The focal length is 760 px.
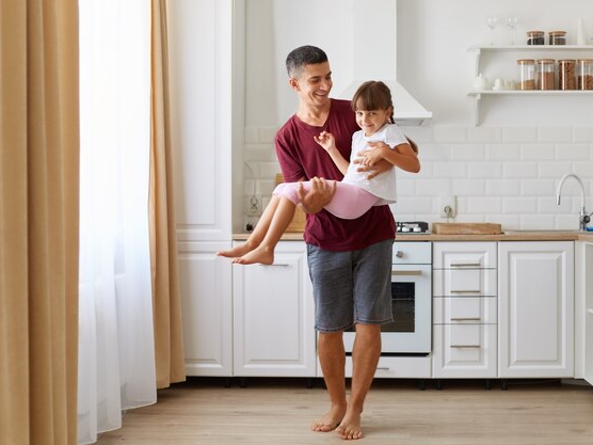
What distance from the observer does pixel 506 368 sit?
13.2ft

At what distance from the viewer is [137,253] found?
3.61m

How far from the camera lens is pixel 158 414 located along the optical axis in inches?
143

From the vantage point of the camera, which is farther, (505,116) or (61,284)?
(505,116)

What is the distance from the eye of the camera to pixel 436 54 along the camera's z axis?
183 inches

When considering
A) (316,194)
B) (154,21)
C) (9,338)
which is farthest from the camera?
(154,21)

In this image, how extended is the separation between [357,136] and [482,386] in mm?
1837

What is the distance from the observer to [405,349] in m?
4.03

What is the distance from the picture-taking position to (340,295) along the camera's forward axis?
3.29m

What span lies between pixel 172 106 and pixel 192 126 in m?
0.16

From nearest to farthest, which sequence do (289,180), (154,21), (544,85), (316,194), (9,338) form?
(9,338) → (316,194) → (289,180) → (154,21) → (544,85)

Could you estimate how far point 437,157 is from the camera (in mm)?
4639

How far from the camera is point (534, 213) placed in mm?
4605

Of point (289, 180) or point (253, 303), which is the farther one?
point (253, 303)

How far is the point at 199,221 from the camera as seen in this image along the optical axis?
163 inches

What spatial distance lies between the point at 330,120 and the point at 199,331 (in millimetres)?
1541

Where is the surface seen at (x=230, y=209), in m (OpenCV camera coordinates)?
(-0.36, -0.07, 4.13)

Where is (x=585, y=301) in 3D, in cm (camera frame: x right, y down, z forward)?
(152, 42, 397)

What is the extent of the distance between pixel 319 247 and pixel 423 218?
4.99 feet

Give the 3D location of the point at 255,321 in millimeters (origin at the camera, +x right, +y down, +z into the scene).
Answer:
(-222, 537, 4097)

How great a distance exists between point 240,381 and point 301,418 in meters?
0.75

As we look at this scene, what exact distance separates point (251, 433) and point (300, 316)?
0.92 meters

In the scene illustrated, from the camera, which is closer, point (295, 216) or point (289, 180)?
point (289, 180)
